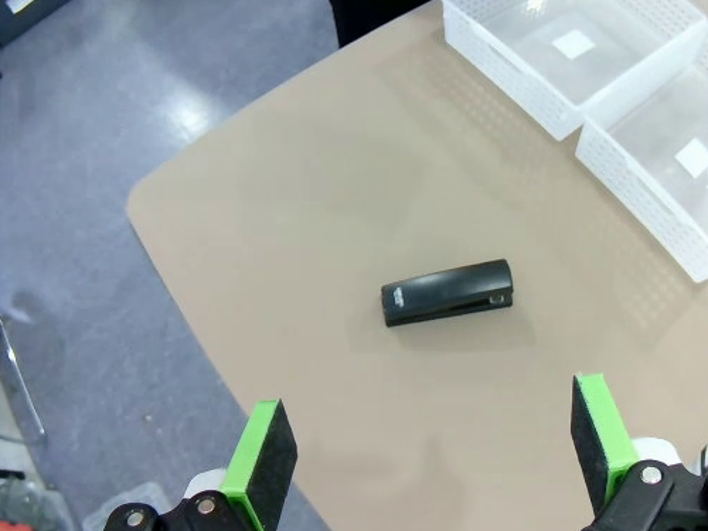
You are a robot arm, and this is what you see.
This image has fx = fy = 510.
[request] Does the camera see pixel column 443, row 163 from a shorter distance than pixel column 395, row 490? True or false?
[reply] false
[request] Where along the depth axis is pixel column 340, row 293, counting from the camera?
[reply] 0.485 metres from the camera.
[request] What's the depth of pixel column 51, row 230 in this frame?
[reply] About 1.646 metres from the camera.
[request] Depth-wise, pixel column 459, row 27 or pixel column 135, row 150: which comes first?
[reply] It looks like pixel column 459, row 27 is nearer.
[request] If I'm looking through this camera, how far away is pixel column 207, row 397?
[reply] I'd estimate 1.384 metres.
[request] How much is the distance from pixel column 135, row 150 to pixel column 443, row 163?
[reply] Estimated: 1.531 metres.
